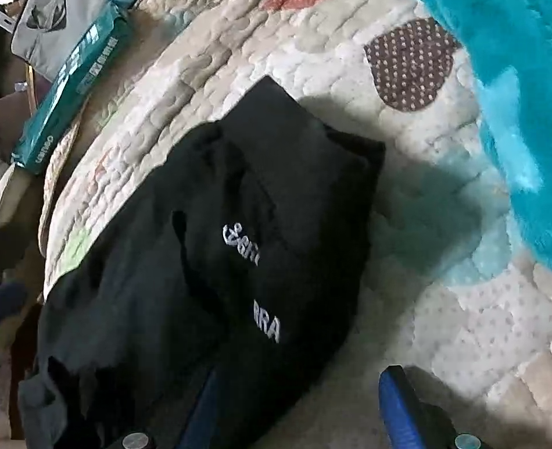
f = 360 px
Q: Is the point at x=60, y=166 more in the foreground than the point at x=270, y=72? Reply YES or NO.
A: NO
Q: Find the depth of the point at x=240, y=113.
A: approximately 17.7 centimetres
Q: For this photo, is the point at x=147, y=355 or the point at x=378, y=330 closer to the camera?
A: the point at x=378, y=330
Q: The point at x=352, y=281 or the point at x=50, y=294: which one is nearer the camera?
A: the point at x=352, y=281
